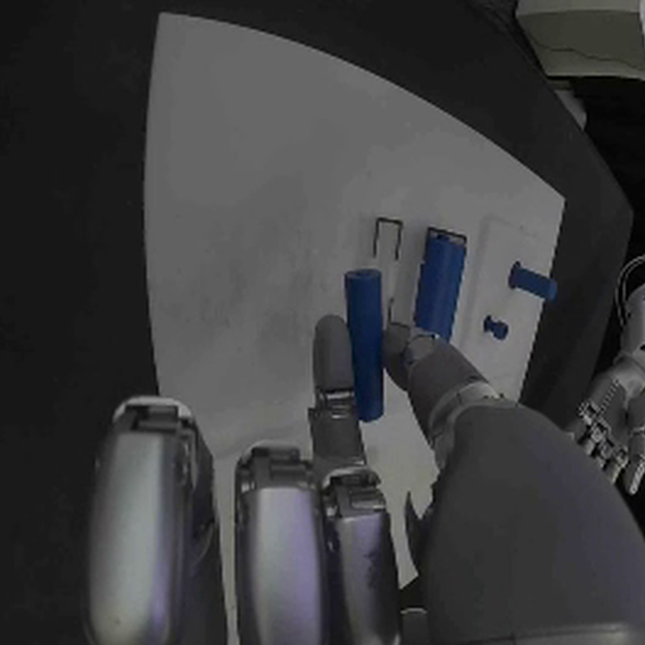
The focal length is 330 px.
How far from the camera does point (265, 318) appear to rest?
0.566ft

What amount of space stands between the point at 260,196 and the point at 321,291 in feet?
0.176

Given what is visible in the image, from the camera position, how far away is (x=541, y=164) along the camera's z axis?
0.274 metres

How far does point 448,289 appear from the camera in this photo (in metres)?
0.196

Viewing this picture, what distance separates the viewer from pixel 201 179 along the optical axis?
143 millimetres

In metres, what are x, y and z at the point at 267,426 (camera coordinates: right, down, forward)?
(-0.033, 0.047, 0.186)

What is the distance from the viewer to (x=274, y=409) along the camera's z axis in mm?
187

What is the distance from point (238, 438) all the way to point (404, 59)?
200 millimetres

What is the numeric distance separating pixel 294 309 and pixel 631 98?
65.42 inches

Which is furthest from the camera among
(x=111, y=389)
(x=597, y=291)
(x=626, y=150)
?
(x=626, y=150)

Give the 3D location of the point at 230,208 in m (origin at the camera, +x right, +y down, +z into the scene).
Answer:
(-0.043, -0.043, 0.152)

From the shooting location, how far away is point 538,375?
38.2 cm

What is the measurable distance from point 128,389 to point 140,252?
0.164ft

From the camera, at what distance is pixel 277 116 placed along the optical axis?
0.153 m

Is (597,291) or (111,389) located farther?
(597,291)

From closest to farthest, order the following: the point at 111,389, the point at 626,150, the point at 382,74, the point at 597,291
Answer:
the point at 111,389 → the point at 382,74 → the point at 597,291 → the point at 626,150

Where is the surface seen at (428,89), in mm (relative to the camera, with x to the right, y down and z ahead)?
(60, -124, 192)

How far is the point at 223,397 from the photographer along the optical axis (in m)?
0.169

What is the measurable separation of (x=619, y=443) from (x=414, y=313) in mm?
313

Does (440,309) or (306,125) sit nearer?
(306,125)

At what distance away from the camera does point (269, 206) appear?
6.35 inches

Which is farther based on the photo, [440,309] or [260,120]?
[440,309]

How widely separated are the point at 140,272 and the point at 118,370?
3.6cm
